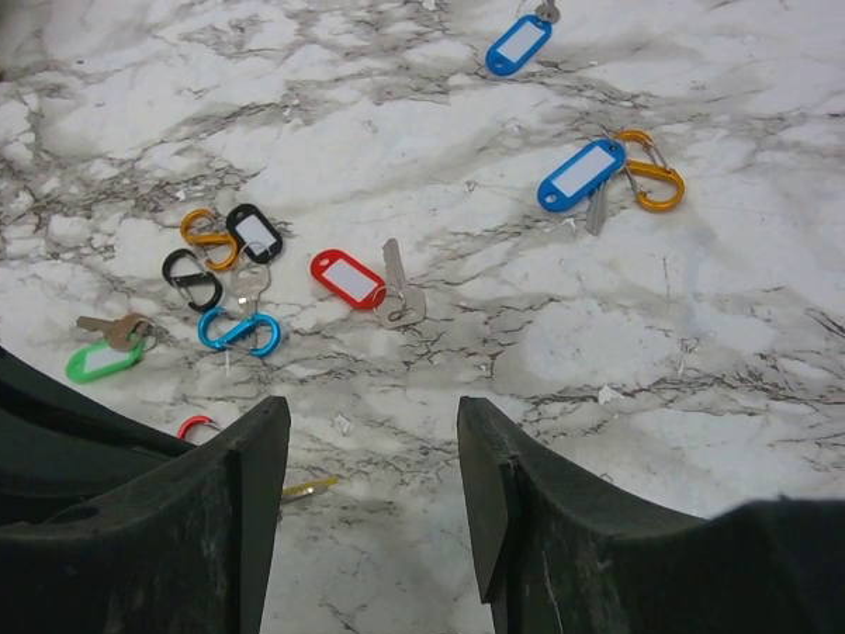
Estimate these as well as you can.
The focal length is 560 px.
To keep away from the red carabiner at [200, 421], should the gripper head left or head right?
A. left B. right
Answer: B
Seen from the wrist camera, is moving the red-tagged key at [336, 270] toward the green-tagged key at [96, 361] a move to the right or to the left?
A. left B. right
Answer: A
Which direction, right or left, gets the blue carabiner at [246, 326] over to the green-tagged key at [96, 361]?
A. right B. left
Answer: B
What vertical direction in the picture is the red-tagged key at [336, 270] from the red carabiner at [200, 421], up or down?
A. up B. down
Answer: A
